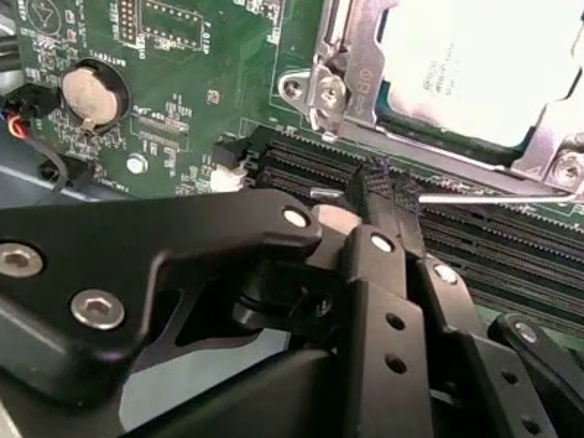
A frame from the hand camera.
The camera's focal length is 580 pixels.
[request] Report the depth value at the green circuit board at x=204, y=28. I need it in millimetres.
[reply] About 174 mm.
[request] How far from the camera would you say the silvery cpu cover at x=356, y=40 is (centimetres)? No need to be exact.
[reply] About 15 cm.
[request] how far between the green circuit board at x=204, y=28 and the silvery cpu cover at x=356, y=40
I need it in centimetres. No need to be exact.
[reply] About 5 cm.
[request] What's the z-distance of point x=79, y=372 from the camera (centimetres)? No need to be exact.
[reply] About 7 cm.
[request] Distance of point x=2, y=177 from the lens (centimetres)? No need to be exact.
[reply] About 22 cm.
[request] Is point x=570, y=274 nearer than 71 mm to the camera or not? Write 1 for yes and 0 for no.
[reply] 0
